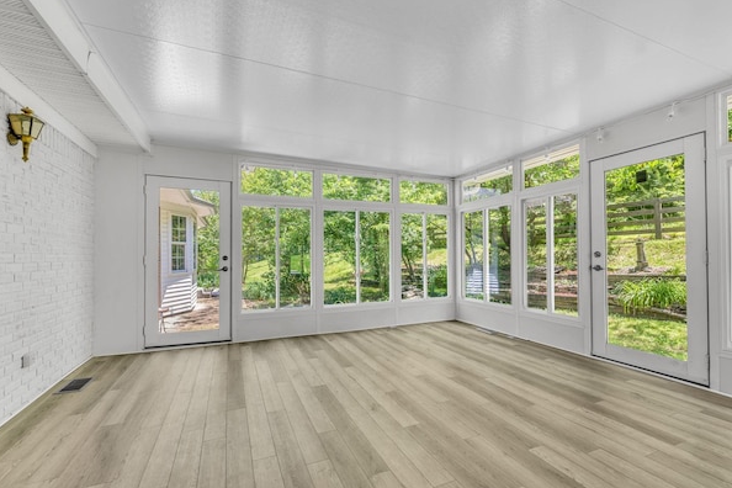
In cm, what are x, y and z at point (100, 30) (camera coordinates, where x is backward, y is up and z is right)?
(-230, 136, -169)

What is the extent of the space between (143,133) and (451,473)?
14.5ft

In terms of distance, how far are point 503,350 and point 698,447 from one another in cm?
226

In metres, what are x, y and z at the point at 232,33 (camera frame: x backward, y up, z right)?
(-2.29, 1.35, -0.85)

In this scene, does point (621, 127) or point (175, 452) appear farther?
point (621, 127)

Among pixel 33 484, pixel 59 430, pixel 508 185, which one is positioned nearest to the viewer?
pixel 33 484

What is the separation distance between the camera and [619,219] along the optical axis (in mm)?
3763

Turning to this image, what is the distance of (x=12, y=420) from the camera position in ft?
8.70

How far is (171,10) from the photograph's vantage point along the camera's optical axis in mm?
2095

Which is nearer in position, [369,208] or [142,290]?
[142,290]

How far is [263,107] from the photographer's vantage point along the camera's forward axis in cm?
342

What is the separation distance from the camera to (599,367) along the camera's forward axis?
3582 mm

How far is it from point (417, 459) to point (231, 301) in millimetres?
3587

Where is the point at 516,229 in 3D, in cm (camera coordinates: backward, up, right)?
(-506, 21, 223)

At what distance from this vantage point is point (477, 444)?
216 centimetres

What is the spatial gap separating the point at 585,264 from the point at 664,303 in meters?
0.84

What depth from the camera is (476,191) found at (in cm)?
596

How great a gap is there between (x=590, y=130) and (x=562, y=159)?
1.75 feet

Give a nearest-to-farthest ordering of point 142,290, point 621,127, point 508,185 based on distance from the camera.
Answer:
point 621,127 < point 142,290 < point 508,185

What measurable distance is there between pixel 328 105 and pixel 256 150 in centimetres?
185

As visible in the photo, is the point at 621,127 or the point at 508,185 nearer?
the point at 621,127

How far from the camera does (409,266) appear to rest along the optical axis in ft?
20.0

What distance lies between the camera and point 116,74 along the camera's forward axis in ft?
9.37
